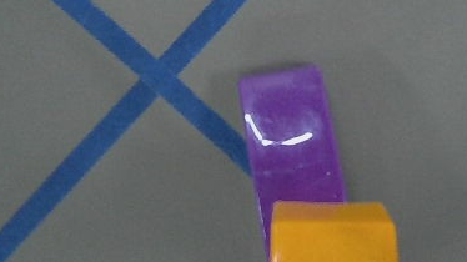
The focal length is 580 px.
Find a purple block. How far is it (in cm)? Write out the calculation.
Pixel: (292, 154)
Edges: (250, 165), (336, 149)
Size in pixels = sqrt((336 - 250)^2 + (165 - 149)^2) = 87 px
True size: about 3.1 cm
Distance from the camera = focal length * true size / size in pixels = 580 * 3.1 / 87 = 20.7 cm
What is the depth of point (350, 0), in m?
0.229
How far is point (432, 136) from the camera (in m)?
0.233
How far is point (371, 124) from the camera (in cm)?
23.2
